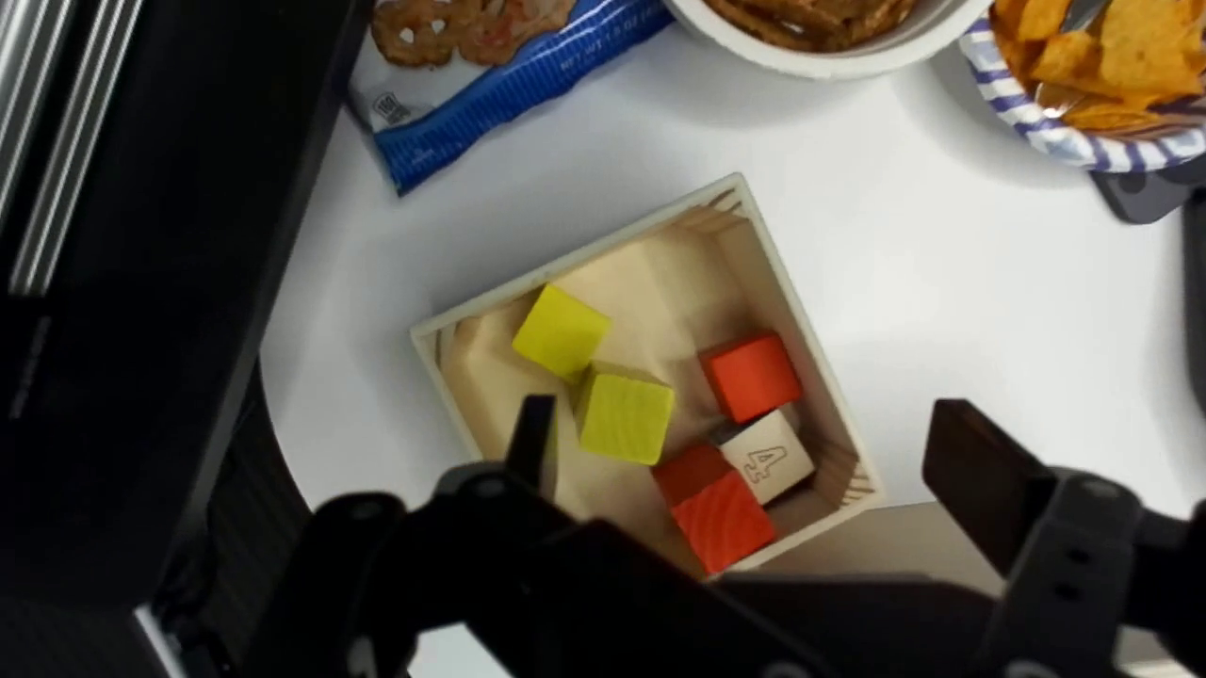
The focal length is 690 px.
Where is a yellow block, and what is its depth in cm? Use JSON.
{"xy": [627, 417], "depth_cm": 24.5}
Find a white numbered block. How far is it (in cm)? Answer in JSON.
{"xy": [769, 458], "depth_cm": 27.8}
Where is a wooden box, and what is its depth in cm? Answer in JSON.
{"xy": [578, 255], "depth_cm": 24.7}
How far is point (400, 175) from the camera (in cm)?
28.7
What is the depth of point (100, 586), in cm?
21.4
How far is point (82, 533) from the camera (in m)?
0.211
